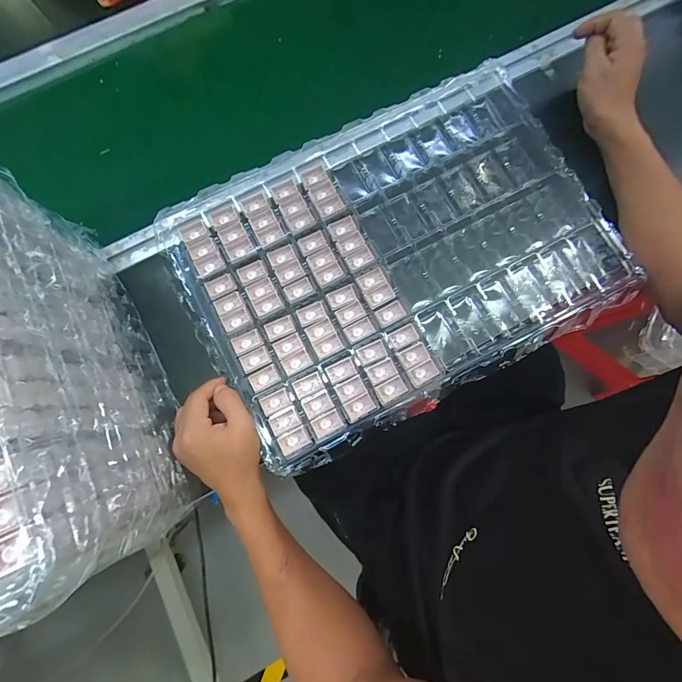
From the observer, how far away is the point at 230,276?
17.03 inches

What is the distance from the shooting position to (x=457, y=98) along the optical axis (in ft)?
1.579

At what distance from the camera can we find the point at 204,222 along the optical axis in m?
0.447

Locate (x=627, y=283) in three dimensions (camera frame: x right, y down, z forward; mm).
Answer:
(338, -68, 418)

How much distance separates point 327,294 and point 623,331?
650 mm

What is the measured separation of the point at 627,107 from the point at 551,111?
0.081 meters

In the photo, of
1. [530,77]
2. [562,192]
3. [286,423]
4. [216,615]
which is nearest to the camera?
[286,423]

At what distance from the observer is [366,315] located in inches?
16.90

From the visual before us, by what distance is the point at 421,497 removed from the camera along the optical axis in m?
0.422

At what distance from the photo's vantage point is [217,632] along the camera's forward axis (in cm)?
103.0

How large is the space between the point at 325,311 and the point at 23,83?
0.563 m

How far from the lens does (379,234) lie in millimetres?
482

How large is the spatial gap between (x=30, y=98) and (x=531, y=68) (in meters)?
0.736

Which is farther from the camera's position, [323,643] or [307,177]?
[307,177]

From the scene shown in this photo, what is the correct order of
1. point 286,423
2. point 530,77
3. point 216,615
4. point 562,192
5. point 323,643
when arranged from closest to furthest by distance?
1. point 323,643
2. point 286,423
3. point 562,192
4. point 530,77
5. point 216,615

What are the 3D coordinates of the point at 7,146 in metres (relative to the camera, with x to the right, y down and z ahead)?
(-0.522, -0.306, 0.555)

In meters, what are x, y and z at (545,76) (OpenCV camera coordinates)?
(0.292, -0.377, 0.504)

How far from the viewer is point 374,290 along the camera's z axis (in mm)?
438

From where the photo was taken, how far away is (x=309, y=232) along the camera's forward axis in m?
0.448

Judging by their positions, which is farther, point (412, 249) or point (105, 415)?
point (412, 249)

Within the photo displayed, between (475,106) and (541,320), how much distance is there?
308 millimetres

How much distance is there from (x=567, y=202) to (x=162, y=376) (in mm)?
545

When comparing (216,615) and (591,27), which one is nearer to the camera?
(591,27)
